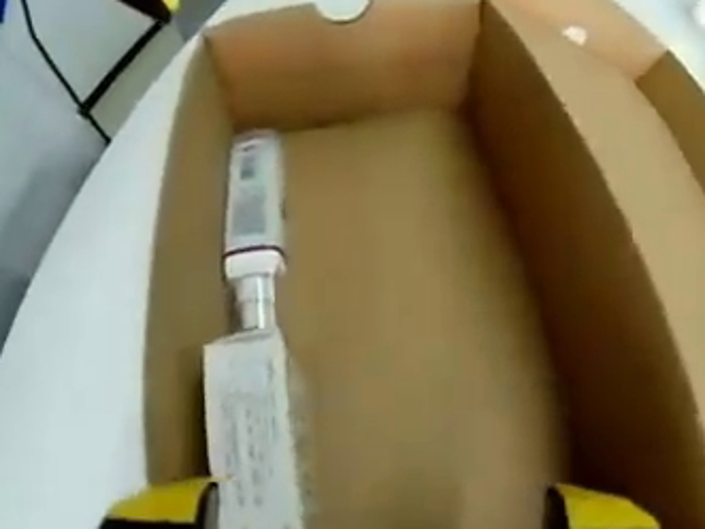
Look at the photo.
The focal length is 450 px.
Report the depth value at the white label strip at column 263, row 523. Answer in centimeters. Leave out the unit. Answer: 10.7
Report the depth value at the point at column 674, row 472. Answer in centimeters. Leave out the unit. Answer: 10.2
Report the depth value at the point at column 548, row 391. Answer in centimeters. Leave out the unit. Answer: 18.4
